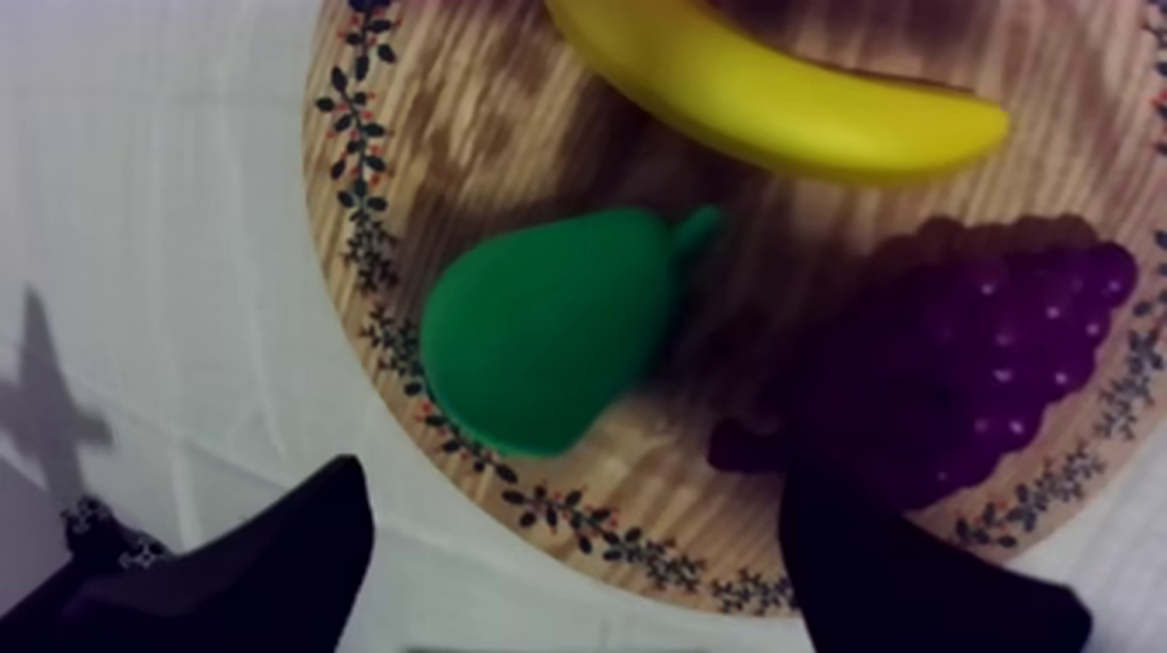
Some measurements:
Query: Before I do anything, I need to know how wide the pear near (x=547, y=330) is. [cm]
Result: About 5.2 centimeters.
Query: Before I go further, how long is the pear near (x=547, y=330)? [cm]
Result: Roughly 7.8 centimeters.
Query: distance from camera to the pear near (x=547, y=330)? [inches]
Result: The camera is 6.7 inches from the pear near (x=547, y=330).
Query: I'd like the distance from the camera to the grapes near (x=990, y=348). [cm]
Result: The grapes near (x=990, y=348) sits about 14.4 centimeters away.
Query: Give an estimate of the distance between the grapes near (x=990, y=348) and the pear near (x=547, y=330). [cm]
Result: Close to 11.1 centimeters.
